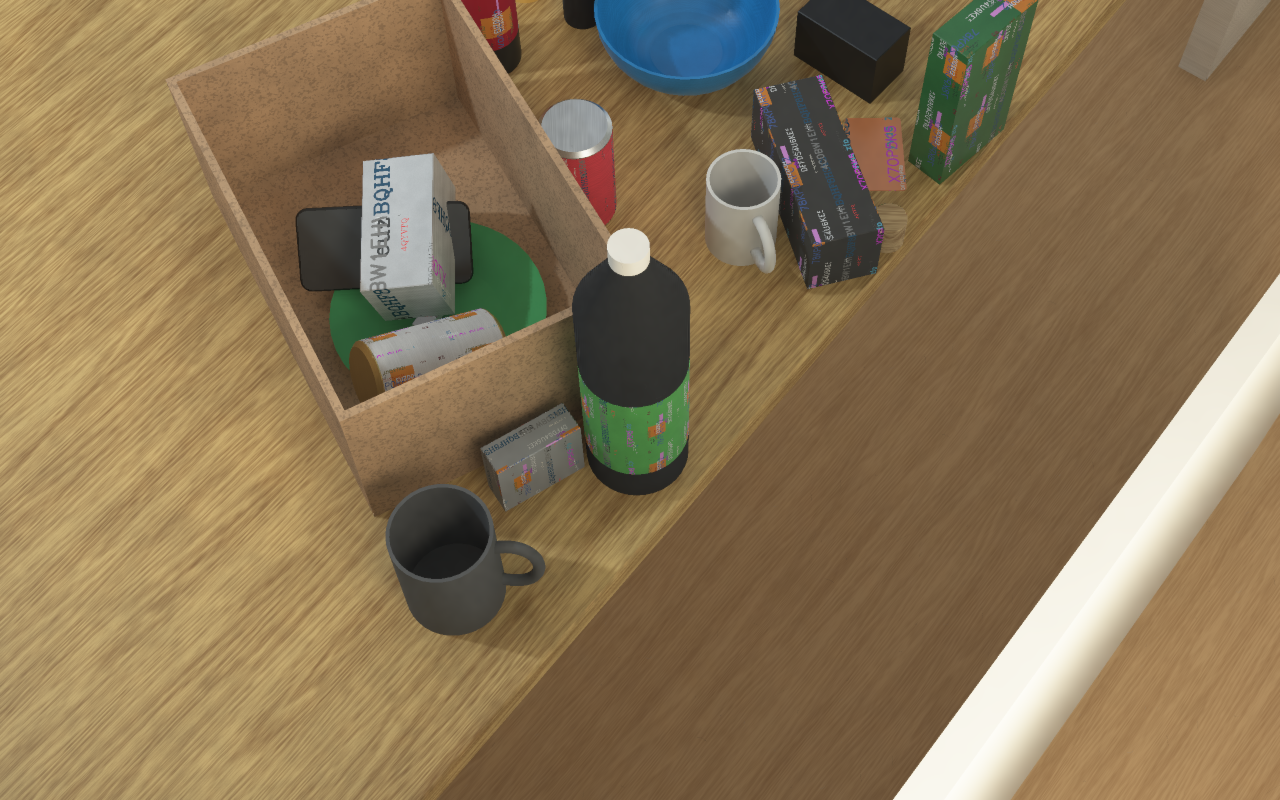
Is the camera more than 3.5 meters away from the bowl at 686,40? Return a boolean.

false

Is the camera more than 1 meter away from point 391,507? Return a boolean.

true

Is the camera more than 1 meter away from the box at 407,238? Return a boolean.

true

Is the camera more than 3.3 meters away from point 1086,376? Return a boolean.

false

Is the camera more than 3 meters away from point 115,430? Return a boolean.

false

